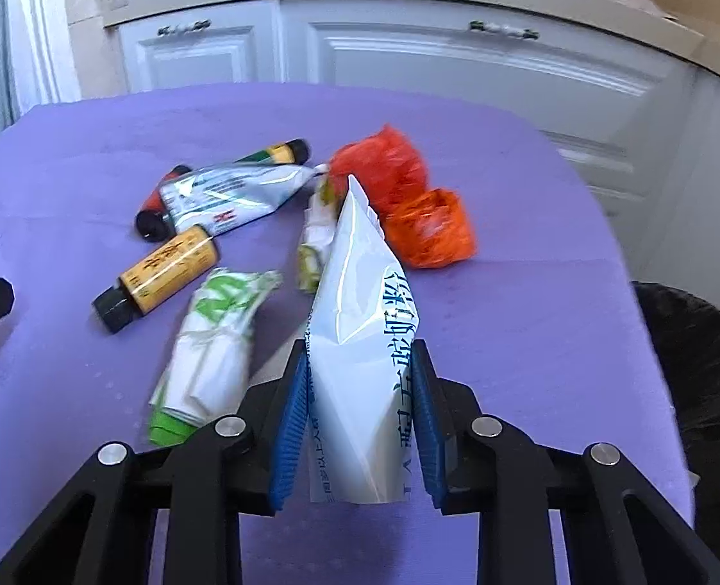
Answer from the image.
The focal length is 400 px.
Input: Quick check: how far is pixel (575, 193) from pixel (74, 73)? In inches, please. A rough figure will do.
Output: Straight line: 34in.
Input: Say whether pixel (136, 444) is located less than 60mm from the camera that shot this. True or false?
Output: false
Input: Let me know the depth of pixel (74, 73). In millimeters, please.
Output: Maybe 542mm.
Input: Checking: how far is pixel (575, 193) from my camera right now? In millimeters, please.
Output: Depth: 264mm.
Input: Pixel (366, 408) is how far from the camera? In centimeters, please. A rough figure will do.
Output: Depth: 11cm.
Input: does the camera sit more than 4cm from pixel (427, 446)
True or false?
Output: true
